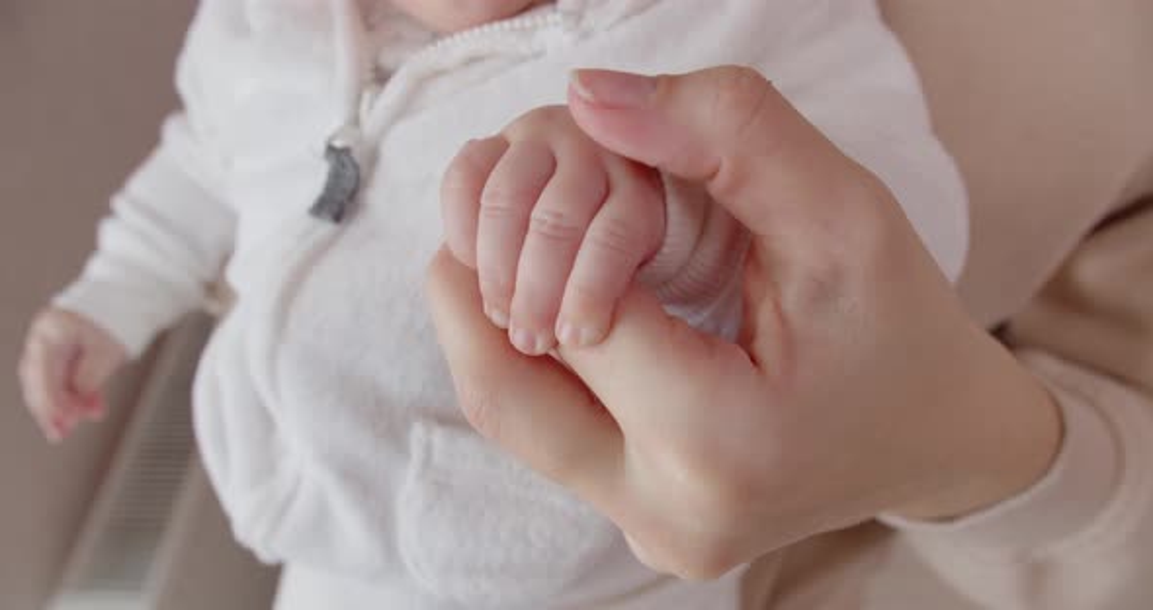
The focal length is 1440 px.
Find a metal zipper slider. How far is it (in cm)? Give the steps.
Pixel: (339, 178)
Endpoints: (331, 221), (348, 128)
Span in the image = √((348 - 331)² + (221 - 128)²) = 95 px
Actual span ≈ 2.1 cm
Distance from the camera = focal length × actual span / span in the image = 1440 × 2.1 / 95 = 31.8 cm
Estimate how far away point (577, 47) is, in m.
0.303
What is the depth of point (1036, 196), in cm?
31.8
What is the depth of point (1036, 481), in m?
0.287
